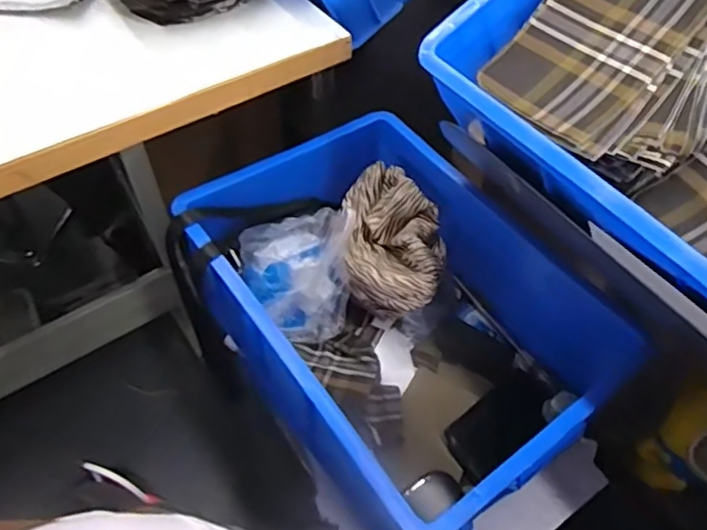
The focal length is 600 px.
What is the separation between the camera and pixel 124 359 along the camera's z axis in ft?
3.957

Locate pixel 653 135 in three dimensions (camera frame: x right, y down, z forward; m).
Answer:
(0.271, -0.117, 0.534)

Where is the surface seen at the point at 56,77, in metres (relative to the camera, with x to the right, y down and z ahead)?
(-0.365, -0.232, 0.747)

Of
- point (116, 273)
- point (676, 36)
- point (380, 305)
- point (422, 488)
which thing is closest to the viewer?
point (676, 36)

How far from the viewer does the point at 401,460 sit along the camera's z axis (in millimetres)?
735

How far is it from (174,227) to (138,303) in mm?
367

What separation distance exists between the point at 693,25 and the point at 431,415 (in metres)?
0.527

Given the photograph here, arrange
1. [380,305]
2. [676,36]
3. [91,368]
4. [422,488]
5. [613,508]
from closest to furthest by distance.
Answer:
[676,36], [422,488], [380,305], [613,508], [91,368]

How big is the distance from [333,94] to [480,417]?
2.890 ft

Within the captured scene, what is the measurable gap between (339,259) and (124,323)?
49.7cm

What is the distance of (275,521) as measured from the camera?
3.940 feet

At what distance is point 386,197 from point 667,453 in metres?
0.511

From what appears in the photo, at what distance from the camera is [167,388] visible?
1.244 m

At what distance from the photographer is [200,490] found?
4.133 ft

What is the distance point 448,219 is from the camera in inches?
34.22

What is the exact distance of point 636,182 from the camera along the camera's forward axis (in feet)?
1.918

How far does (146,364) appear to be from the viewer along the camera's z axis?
122.5cm

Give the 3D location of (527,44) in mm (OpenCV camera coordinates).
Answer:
(180, -228, 612)

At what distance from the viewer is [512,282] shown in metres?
0.838

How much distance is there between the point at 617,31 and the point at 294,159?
17.57 inches

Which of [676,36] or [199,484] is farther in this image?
[199,484]

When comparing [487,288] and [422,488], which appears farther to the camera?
[487,288]

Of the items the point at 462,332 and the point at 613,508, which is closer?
the point at 462,332
